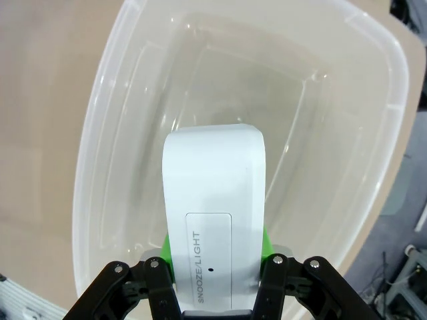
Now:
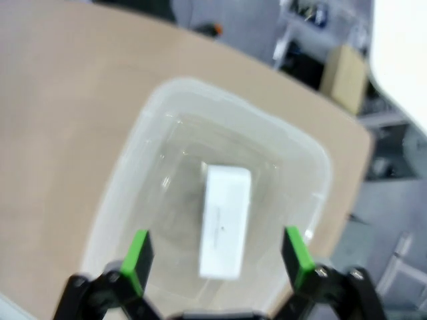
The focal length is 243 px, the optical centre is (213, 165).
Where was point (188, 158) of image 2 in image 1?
[204, 74]
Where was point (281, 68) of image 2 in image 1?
out of view
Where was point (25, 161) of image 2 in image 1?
[8, 123]
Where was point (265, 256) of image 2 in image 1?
[323, 200]
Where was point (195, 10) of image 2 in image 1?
out of view
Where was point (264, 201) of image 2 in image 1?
[313, 124]
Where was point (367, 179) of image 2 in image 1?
hidden
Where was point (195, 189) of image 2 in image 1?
[219, 115]
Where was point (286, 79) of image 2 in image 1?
out of view
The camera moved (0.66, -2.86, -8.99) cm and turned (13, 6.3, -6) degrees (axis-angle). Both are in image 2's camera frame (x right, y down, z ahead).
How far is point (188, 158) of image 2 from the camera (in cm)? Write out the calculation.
Match in image 1: (204, 74)
Lens distortion: too large to triangulate
Depth ≈ 33.0 cm
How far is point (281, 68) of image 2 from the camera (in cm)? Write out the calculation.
Match in image 1: out of view, so can't triangulate
Depth ≈ 117.0 cm
